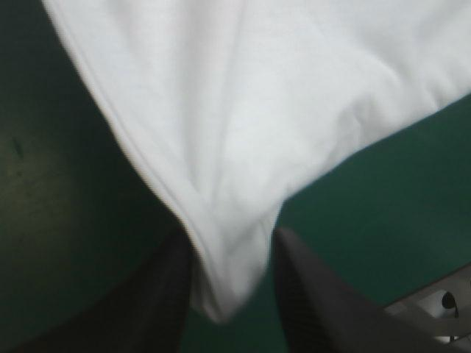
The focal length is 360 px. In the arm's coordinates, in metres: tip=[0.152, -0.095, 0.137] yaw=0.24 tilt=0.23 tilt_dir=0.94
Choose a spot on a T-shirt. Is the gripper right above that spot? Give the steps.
T-shirt: pixel (257, 111)
Where the gripper would land: (216, 205)
Gap right in the image: about 0.023 m
Gap up in the image: about 0.041 m
Image right, in the arm's axes = (cos(yaw), sin(yaw)) = (cos(0.24), sin(0.24)) = (0.971, 0.238)
Image up, in the arm's axes = (-sin(yaw), cos(yaw)) = (-0.238, 0.971)
Move = gap right * image right + gap up * image up = 0.023 * (0.971, 0.238) + 0.041 * (-0.238, 0.971) = (0.013, 0.045) m
Target = tip + move = (0.152, -0.095) + (0.013, 0.045) = (0.165, -0.050) m
Length of the move = sqrt(0.013^2 + 0.045^2) = 0.047 m
Lined up (within 0.02 m)? 0.047 >= 0.02, so no
